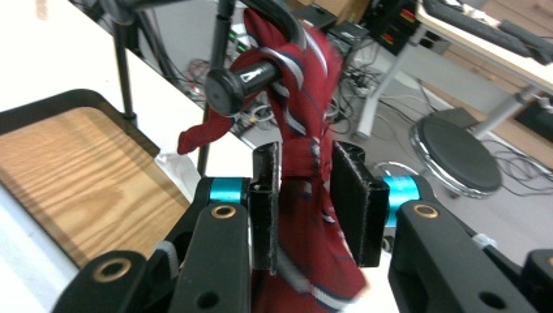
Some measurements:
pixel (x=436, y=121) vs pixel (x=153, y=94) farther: Pixel (x=436, y=121).
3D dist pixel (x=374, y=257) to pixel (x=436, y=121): 106 cm.
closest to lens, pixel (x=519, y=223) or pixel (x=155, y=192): Pixel (x=155, y=192).
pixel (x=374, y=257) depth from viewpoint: 8 cm.
